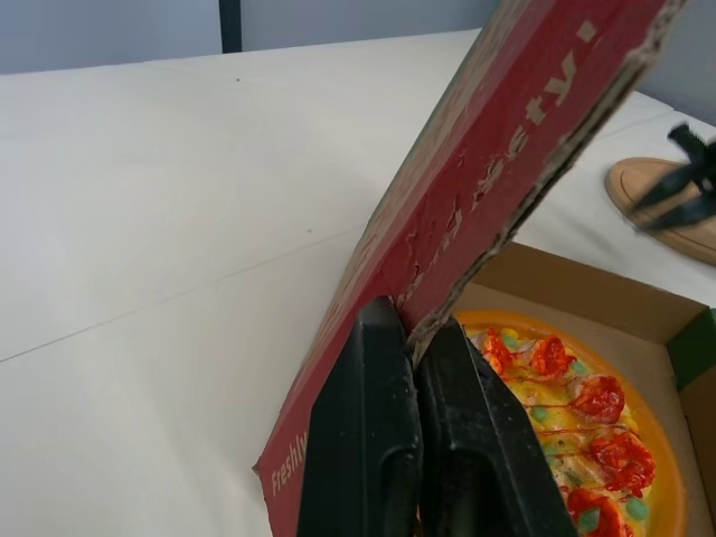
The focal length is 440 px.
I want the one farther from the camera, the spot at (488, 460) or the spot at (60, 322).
The spot at (60, 322) is more distant.
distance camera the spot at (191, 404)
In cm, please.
Somewhere near 24.8 centimetres.
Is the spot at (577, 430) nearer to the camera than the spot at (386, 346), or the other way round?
The spot at (386, 346) is closer to the camera.
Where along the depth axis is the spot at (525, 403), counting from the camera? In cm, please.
About 26.0 centimetres from the camera.
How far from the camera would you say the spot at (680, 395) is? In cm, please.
I'd say 30.3 centimetres.
